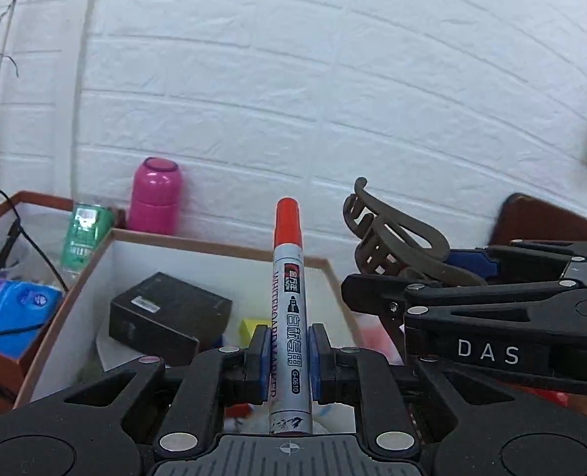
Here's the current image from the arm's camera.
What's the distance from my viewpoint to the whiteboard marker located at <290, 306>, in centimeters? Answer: 14.9 centimeters.
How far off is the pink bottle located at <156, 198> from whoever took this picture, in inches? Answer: 16.4 inches.
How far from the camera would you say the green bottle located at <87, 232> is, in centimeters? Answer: 39.2 centimeters.
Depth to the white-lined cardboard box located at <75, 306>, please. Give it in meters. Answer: 0.285 meters.
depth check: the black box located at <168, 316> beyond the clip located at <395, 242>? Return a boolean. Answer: True
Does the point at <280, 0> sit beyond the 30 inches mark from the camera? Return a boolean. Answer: False
